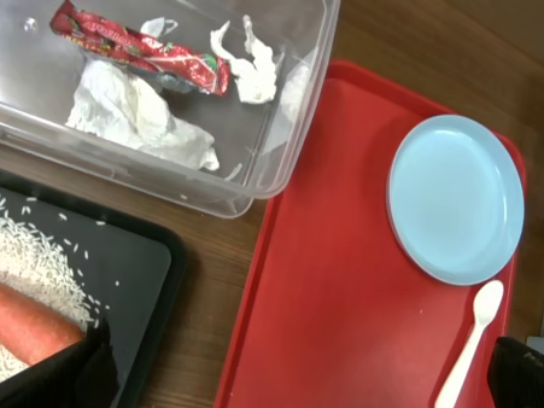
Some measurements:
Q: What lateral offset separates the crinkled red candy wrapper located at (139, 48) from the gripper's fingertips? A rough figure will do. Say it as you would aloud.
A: left by thirteen centimetres
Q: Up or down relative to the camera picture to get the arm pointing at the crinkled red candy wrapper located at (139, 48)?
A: up
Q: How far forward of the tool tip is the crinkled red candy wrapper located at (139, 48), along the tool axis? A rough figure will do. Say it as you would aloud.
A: twenty-six centimetres
